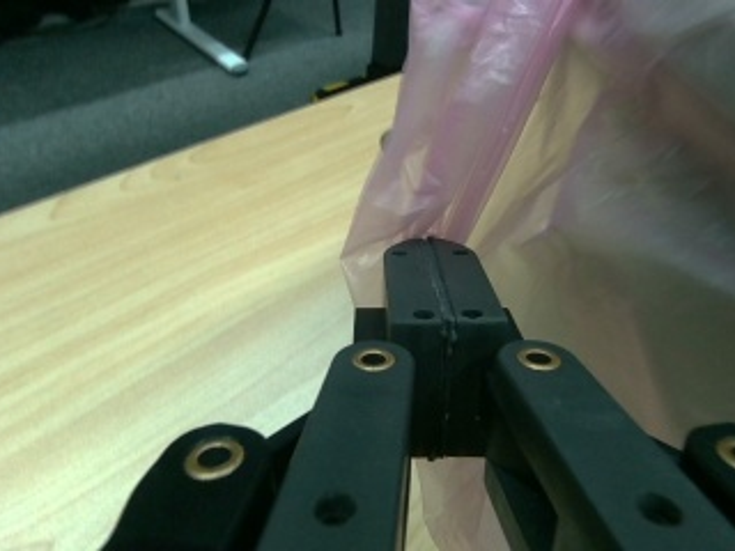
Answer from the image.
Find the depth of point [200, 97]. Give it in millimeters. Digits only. 1565
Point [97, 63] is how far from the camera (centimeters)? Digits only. 162
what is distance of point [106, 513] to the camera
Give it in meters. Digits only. 0.19
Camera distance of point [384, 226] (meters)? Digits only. 0.15
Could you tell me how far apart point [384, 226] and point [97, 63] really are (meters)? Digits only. 1.84
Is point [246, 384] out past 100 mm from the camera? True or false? True.
